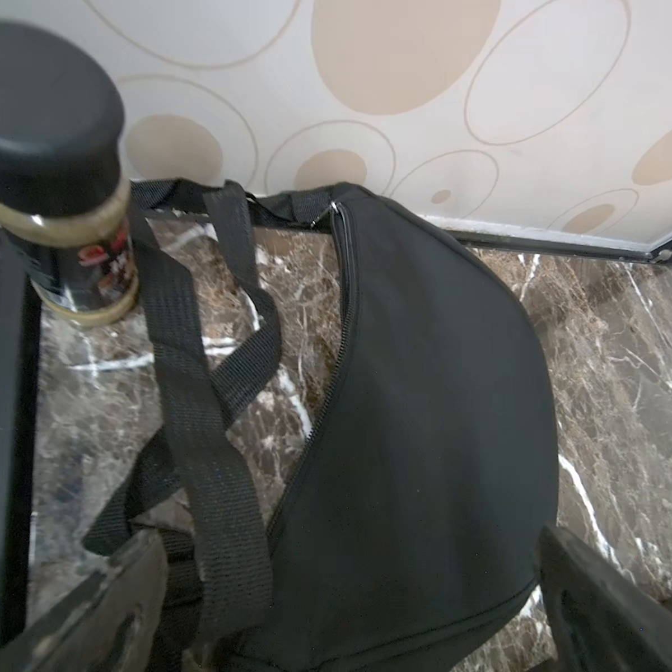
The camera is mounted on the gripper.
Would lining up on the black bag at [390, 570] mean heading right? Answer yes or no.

yes

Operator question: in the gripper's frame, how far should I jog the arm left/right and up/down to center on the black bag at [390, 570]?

18 millimetres to the right, 77 millimetres down

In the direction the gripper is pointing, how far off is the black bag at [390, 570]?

44 millimetres

